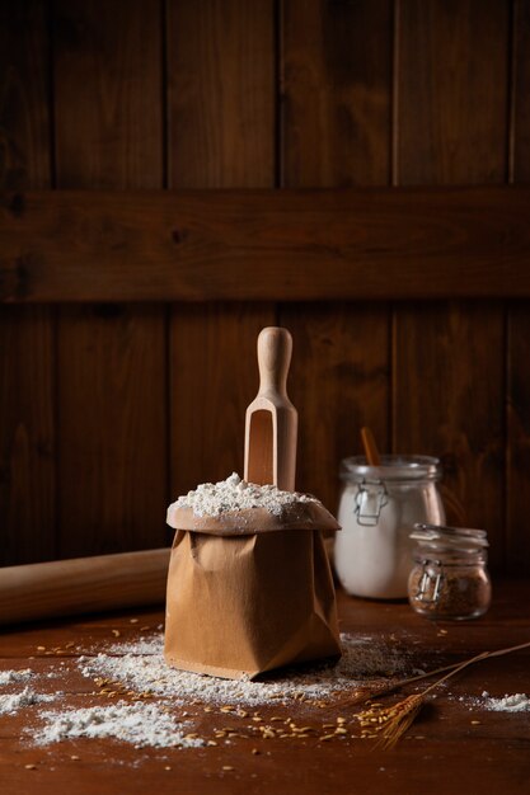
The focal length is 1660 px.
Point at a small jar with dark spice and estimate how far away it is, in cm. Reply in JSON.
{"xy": [449, 573], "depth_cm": 152.1}
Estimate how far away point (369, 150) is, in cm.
173.5
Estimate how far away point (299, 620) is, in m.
1.33
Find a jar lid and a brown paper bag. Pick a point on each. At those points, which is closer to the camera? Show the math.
Jar lid: pixel (392, 469), depth ≈ 159.3 cm
Brown paper bag: pixel (251, 592), depth ≈ 132.2 cm
Compare the depths: 132.2 < 159.3
Answer: brown paper bag
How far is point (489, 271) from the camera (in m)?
1.72
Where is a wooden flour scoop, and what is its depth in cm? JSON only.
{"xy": [272, 415], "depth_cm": 138.4}
